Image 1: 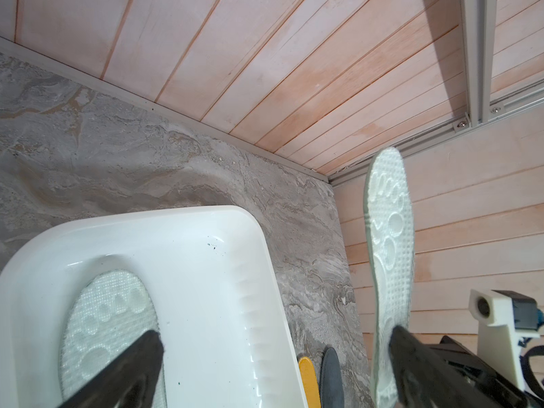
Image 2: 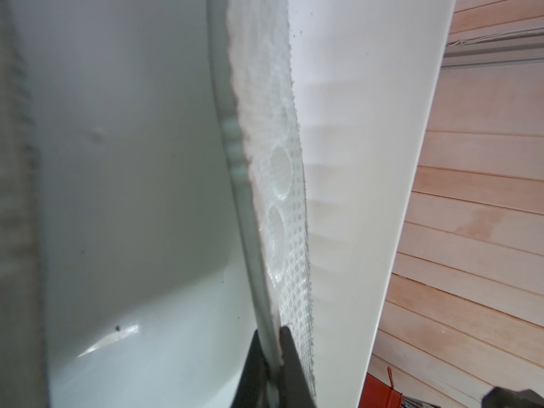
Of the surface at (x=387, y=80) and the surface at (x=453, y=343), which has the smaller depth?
Should be the surface at (x=387, y=80).
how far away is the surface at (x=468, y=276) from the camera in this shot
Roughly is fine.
Around 18 in.
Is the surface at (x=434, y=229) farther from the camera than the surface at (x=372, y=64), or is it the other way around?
The surface at (x=434, y=229) is further away.
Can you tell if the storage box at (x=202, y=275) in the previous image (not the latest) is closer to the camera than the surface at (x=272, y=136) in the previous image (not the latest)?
Yes
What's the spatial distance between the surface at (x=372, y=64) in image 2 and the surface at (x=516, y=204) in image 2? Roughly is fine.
Estimated: 20 in.
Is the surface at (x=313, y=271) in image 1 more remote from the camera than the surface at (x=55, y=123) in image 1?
Yes
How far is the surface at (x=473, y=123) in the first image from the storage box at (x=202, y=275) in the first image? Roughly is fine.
Estimated: 25 in.
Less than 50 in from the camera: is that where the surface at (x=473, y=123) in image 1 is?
Yes
